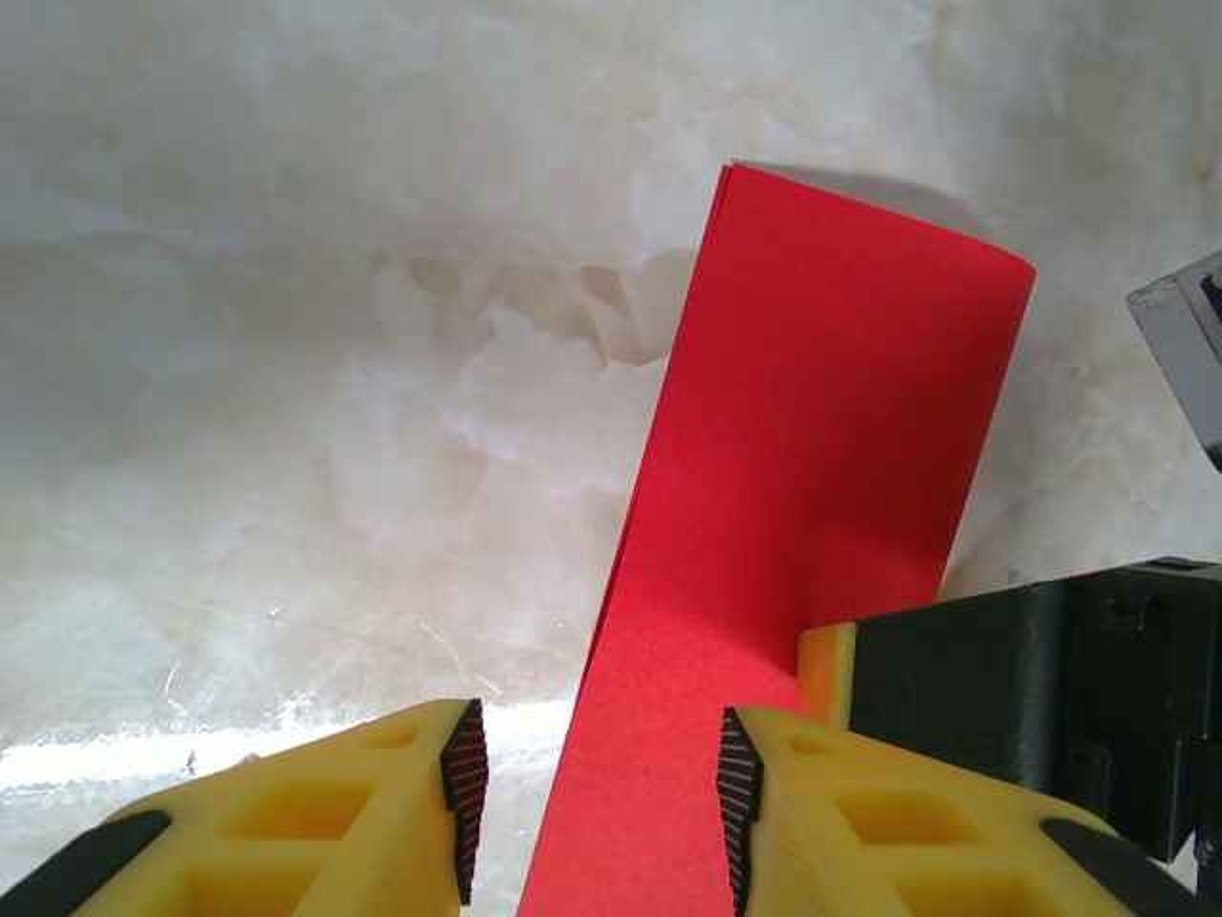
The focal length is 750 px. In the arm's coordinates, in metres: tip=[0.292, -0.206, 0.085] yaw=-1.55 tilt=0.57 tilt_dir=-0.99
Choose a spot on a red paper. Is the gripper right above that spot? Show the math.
Red paper: at (846, 339)
Spot straight below the gripper: (436, 579)
Error right in the picture ≈ 0.103 m
Error up in the picture ≈ 0.050 m
Picture right, in the arm's axes = (cos(yaw), sin(yaw)) = (cos(-1.55), sin(-1.55)) = (0.021, -1.000)
Picture up, in the arm's axes = (-sin(yaw), cos(yaw)) = (1.000, 0.021)
Move = error right × picture right + error up × picture up = 0.103 × (0.021, -1.000) + 0.050 × (1.000, 0.021) = (0.052, -0.102) m
New position = tip + move = (0.292, -0.206) + (0.052, -0.102) = (0.344, -0.308) m
Distance to move = √(0.052² + (-0.102)²) = 0.114 m
Lined up (within 0.02 m)? 0.114 ≥ 0.02, so no
